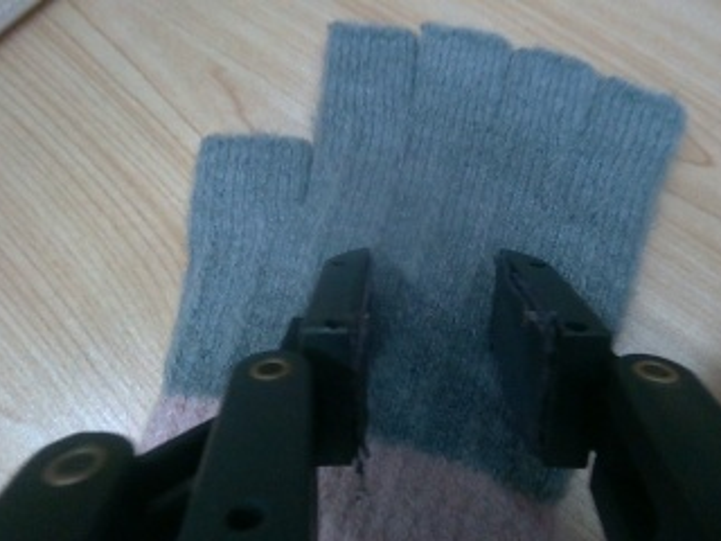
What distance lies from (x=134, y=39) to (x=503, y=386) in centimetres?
13.9

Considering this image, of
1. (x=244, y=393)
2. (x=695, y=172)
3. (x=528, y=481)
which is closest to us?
(x=244, y=393)

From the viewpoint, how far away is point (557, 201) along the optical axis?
0.326 ft

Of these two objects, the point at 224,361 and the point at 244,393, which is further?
the point at 224,361

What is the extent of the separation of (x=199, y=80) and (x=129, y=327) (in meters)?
0.070

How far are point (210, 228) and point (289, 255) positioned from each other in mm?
28

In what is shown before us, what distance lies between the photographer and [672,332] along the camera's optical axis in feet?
0.365

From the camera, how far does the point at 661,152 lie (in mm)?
120

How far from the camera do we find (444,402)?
0.300 ft

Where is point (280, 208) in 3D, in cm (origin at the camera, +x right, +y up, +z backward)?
(-1.7, 1.3, -10.4)

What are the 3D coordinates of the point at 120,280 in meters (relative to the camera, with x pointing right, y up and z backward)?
(-0.059, -0.002, -0.123)

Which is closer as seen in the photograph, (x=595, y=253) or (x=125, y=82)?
(x=595, y=253)

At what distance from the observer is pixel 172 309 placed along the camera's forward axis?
0.120 metres

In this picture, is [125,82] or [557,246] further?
[125,82]

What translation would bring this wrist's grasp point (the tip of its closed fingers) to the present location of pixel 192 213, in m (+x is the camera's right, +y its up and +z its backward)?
(-0.057, 0.021, -0.014)

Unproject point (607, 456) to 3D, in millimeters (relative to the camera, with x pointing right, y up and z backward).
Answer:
(34, -26, -66)

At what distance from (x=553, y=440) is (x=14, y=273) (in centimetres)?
12.8

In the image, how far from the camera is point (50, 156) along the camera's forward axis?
0.134 m

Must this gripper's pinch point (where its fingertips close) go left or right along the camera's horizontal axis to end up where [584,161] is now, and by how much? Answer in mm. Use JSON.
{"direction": "right", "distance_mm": 33}

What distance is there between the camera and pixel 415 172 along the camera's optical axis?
4.05 inches

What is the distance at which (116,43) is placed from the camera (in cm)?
14.4

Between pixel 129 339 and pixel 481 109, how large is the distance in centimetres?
9.7

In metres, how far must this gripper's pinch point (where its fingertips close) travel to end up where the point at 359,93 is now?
0.052

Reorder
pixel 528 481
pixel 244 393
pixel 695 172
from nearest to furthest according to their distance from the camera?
pixel 244 393 → pixel 528 481 → pixel 695 172

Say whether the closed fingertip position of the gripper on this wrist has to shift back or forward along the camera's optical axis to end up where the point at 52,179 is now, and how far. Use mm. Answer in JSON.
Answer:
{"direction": "forward", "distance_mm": 20}

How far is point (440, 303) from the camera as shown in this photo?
9.6cm

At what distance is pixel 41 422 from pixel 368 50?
122 mm
